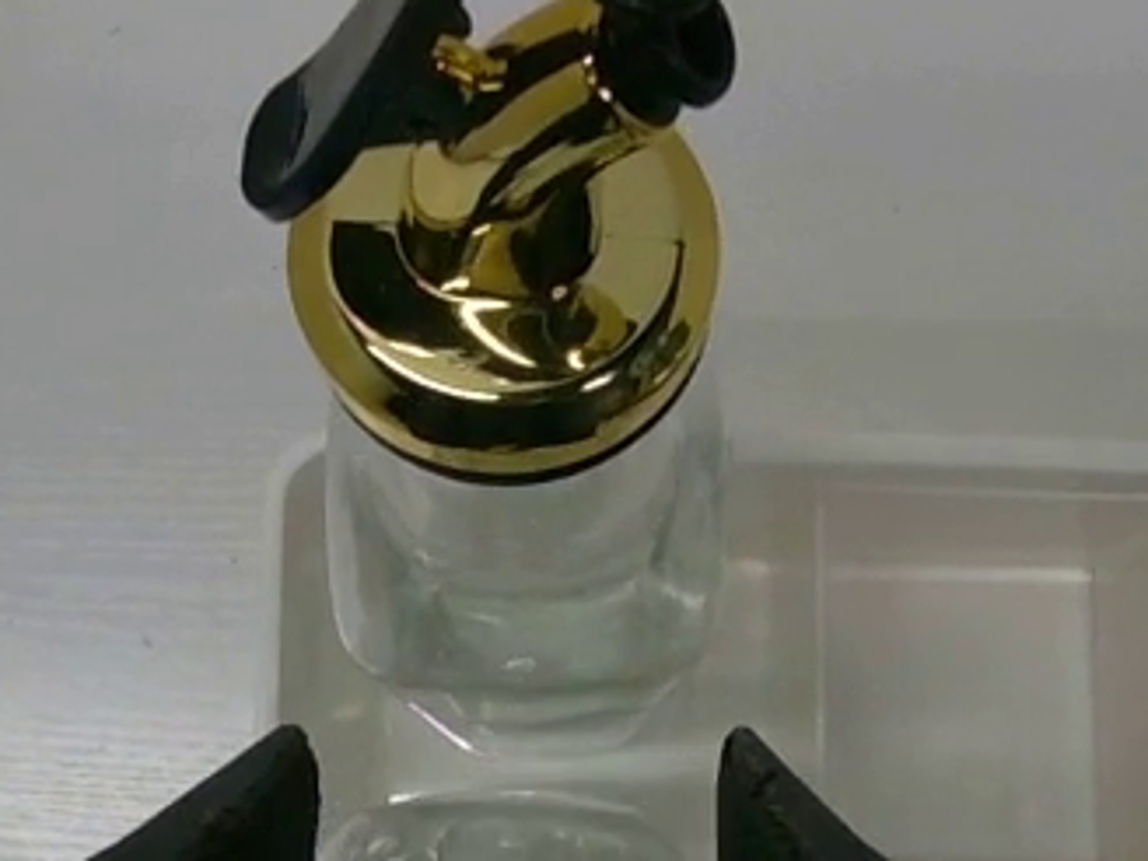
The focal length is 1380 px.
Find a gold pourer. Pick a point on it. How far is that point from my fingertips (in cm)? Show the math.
Where the fingertips would meet: at (507, 748), depth ≈ 14.9 cm
Gold pourer: at (498, 204), depth ≈ 9.8 cm
Ahead = object depth − fingertip depth = 9.8 − 14.9 = -5.1 cm
Right of the fingertips ≈ 0.1 cm
Down from the fingertips ≈ -4.4 cm
Straight-line distance = √(ahead² + right² + down²) = √((-5.1)² + 0.1² + (-4.4)²) = 6.7 cm
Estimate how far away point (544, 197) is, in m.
0.098
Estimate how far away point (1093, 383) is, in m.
0.382
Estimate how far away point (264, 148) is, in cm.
9.6
